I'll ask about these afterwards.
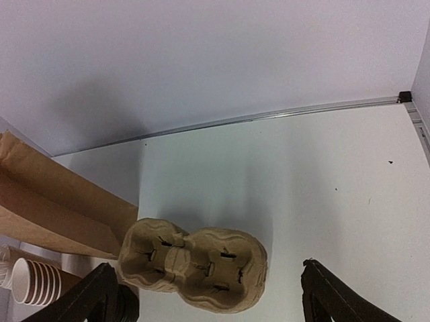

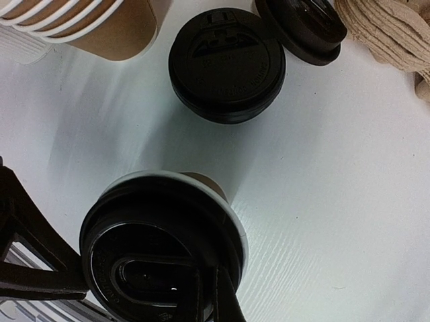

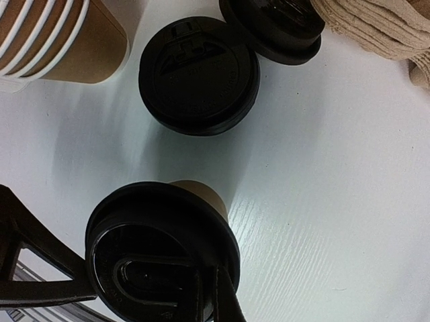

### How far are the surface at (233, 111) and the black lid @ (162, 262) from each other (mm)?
103

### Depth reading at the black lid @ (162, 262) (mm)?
94

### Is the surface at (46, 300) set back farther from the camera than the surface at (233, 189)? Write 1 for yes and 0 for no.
0

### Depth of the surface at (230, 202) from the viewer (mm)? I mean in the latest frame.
196

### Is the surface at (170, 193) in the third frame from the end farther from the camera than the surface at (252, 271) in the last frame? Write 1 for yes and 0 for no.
1

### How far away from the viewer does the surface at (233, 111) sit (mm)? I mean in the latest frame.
150

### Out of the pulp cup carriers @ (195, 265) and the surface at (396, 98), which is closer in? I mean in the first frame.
pulp cup carriers @ (195, 265)

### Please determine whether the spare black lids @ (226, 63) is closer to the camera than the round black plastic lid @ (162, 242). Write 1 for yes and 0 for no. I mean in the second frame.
0

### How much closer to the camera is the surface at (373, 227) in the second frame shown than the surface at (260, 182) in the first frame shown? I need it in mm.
208

